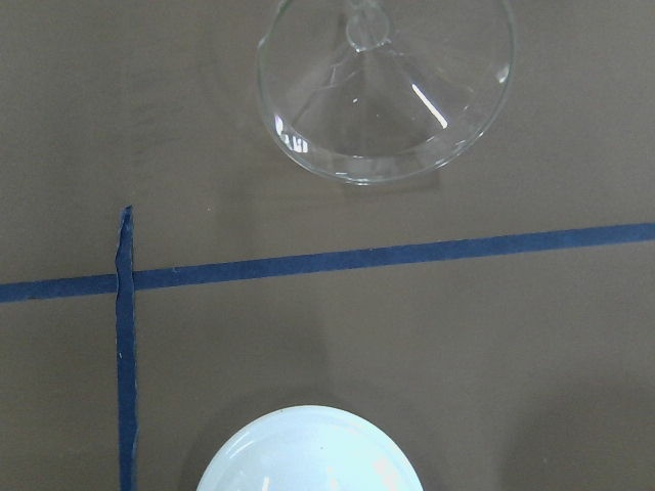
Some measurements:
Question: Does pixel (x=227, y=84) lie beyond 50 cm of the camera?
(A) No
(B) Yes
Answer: (A)

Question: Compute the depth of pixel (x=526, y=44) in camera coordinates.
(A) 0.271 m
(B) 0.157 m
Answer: (A)

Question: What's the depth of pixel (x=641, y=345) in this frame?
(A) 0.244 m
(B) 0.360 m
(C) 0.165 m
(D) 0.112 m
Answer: (A)

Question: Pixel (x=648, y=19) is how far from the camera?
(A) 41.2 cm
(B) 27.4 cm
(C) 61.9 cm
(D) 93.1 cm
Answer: (B)

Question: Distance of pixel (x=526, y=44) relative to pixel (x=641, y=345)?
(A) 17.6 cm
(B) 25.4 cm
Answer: (A)

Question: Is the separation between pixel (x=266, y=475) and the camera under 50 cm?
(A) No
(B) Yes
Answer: (B)

